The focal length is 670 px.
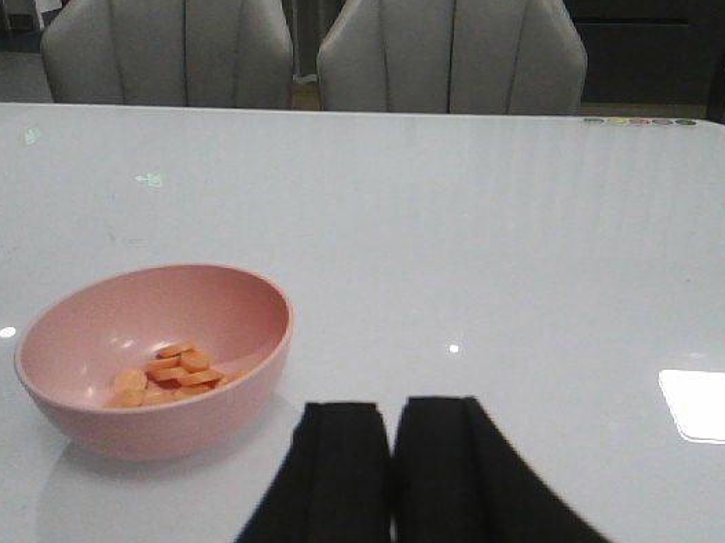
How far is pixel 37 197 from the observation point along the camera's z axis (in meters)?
0.684

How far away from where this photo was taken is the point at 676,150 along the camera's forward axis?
28.77 inches

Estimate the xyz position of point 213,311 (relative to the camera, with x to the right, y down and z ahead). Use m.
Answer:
(-0.088, 0.024, 0.403)

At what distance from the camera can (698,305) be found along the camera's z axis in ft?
1.495

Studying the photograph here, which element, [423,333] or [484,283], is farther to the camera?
[484,283]

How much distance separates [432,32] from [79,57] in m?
0.609

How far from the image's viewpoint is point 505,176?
26.63 inches

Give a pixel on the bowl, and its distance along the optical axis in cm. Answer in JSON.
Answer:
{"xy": [153, 356], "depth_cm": 38.9}

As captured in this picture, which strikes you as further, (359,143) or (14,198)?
(359,143)

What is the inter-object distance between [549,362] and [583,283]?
10.4cm

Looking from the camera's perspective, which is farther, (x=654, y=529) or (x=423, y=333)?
(x=423, y=333)

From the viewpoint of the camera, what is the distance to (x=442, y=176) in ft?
2.239

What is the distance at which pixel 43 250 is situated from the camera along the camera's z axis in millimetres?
572

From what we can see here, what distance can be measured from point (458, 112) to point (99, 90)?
63.5cm

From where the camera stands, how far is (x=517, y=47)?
1120 mm

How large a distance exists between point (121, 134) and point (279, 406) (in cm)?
61.1

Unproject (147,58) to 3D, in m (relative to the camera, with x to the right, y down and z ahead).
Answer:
(-0.387, -0.385, 1.237)

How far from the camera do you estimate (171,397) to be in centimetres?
36.9
